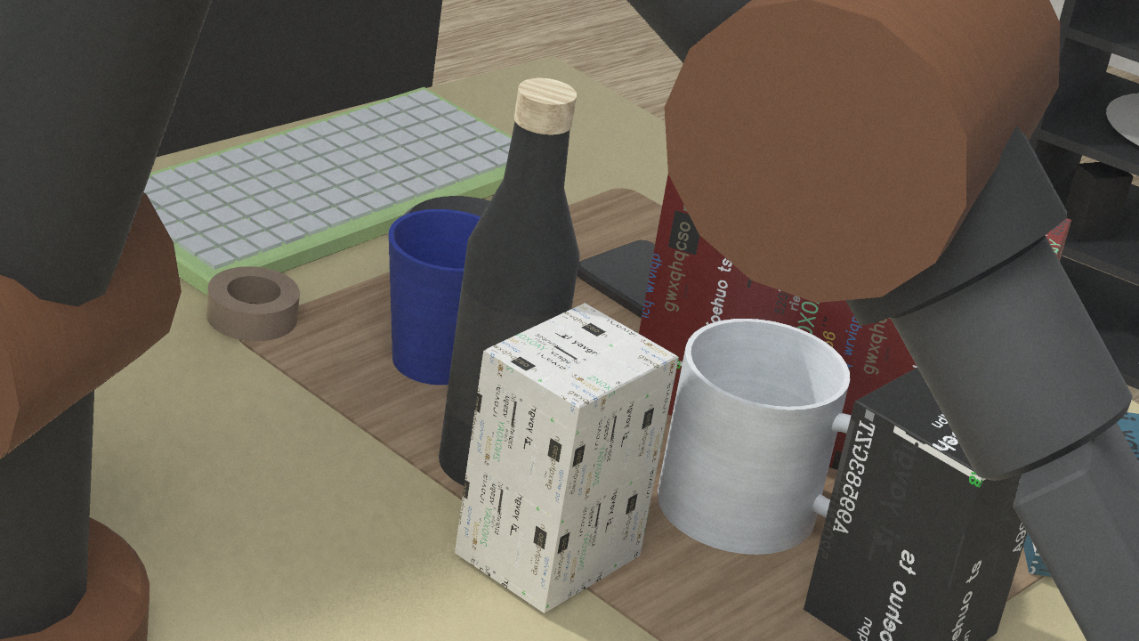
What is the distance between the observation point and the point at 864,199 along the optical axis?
760 mm

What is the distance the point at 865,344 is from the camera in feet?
4.17

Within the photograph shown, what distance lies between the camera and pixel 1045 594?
124.5 centimetres

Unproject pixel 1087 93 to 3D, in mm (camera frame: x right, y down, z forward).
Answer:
(705, -309, 3100)

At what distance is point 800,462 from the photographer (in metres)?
1.21

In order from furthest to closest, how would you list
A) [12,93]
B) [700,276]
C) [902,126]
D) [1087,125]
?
[1087,125] > [700,276] > [12,93] > [902,126]

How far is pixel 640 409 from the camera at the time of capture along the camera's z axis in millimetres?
1147

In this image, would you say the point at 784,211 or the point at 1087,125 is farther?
the point at 1087,125

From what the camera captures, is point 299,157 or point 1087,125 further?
point 1087,125

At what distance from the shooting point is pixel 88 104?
0.88 metres

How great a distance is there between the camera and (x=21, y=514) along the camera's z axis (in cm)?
101.0

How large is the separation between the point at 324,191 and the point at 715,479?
1.298ft

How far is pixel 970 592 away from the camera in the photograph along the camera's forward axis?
1.15 metres

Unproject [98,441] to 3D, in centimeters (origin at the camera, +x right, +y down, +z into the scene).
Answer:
(-25.7, 6.6, 124.3)

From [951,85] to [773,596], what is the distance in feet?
1.71

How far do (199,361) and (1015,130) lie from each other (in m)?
0.66

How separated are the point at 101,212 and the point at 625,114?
31.47 inches
